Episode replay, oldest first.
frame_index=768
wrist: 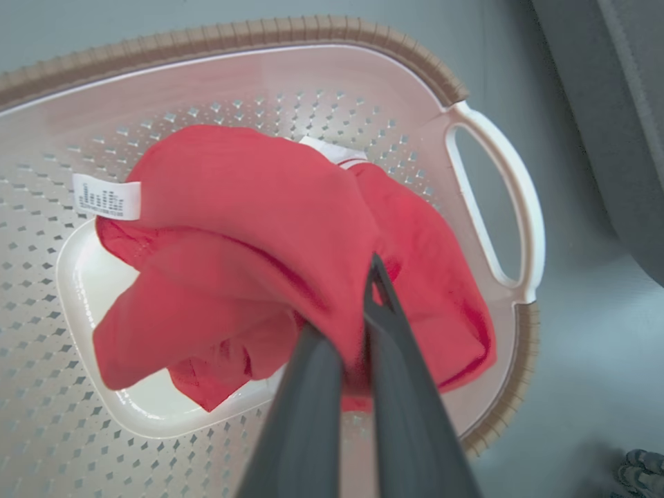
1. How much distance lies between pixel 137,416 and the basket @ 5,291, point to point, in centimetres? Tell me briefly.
roughly 11.8 cm
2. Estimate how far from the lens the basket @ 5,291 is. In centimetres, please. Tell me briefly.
About 20.7 cm from the camera.
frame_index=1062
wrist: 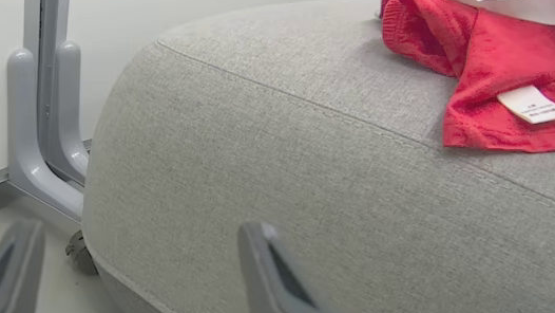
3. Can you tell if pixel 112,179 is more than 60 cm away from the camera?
no
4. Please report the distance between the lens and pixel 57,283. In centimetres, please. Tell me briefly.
Close to 58.3 cm.
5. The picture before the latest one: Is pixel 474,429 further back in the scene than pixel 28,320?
no
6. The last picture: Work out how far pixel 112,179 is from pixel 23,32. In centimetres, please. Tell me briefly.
Close to 28.2 cm.
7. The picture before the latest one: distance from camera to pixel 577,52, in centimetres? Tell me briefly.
About 28.1 cm from the camera.
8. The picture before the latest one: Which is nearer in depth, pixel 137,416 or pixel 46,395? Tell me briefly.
Closer: pixel 46,395
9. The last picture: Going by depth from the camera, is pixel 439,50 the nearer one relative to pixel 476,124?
no
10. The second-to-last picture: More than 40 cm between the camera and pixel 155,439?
no
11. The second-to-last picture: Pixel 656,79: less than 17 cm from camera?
no
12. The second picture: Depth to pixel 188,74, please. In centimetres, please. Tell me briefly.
39.7 cm from the camera.
